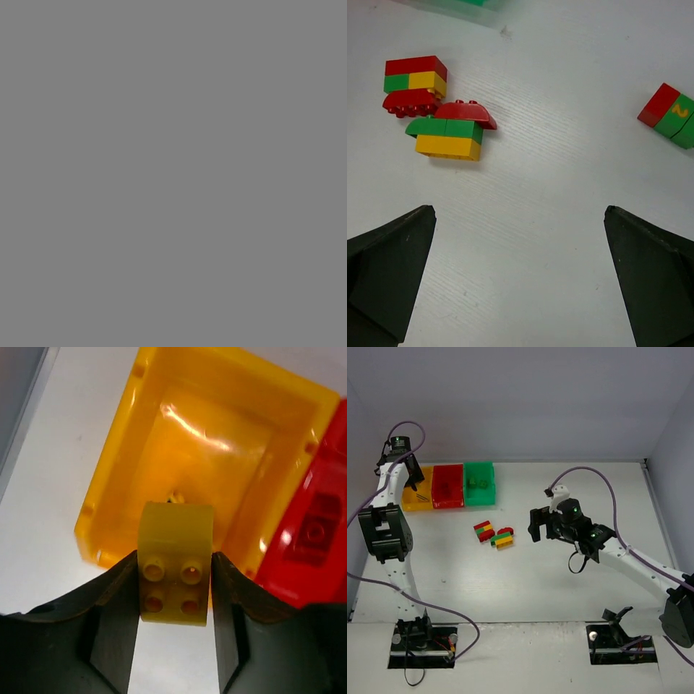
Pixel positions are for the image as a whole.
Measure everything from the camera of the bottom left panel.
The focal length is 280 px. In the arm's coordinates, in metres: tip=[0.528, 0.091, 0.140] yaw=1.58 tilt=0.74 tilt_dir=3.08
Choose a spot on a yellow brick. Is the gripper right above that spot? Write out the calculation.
Yellow brick: pixel (175, 527)
Going straight down, the gripper lands at: (175, 557)
Error right in the image ≈ -0.001 m
Error up in the image ≈ 0.020 m
Image right, in the arm's axes = (cos(yaw), sin(yaw)) = (cos(1.58), sin(1.58)) = (-0.009, 1.000)
Image up, in the arm's axes = (-sin(yaw), cos(yaw)) = (-1.000, -0.009)
Move = error right * image right + error up * image up = -0.001 * (-0.009, 1.000) + 0.020 * (-1.000, -0.009) = (-0.020, -0.001) m
Goal = tip + move = (0.528, 0.091) + (-0.020, -0.001) = (0.508, 0.090) m
Distance to move = sqrt((-0.020)^2 + (-0.001)^2) = 0.02002 m
Lined up (within 0.02 m)? 0.02002 >= 0.02, so no
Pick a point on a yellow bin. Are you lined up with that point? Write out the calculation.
Yellow bin: pixel (124, 455)
Going straight down, the gripper lands at: (175, 557)
Error right in the image ≈ -0.033 m
Error up in the image ≈ 0.057 m
Image right, in the arm's axes = (cos(yaw), sin(yaw)) = (cos(1.58), sin(1.58)) = (-0.009, 1.000)
Image up, in the arm's axes = (-sin(yaw), cos(yaw)) = (-1.000, -0.009)
Move = error right * image right + error up * image up = -0.033 * (-0.009, 1.000) + 0.057 * (-1.000, -0.009) = (-0.057, -0.034) m
Goal = tip + move = (0.528, 0.091) + (-0.057, -0.034) = (0.471, 0.057) m
Distance to move = sqrt((-0.057)^2 + (-0.034)^2) = 0.066 m
Lined up (within 0.02 m)? 0.066 >= 0.02, so no
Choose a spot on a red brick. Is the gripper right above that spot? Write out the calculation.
Red brick: pixel (316, 531)
Going straight down, the gripper lands at: (175, 557)
Error right in the image ≈ 0.118 m
Error up in the image ≈ -0.001 m
Image right, in the arm's axes = (cos(yaw), sin(yaw)) = (cos(1.58), sin(1.58)) = (-0.009, 1.000)
Image up, in the arm's axes = (-sin(yaw), cos(yaw)) = (-1.000, -0.009)
Move = error right * image right + error up * image up = 0.118 * (-0.009, 1.000) + (-0.001) * (-1.000, -0.009) = (0.000, 0.118) m
Goal = tip + move = (0.528, 0.091) + (0.000, 0.118) = (0.528, 0.209) m
Distance to move = sqrt(0.000^2 + 0.118^2) = 0.118 m
Lined up (within 0.02 m)? 0.118 >= 0.02, so no
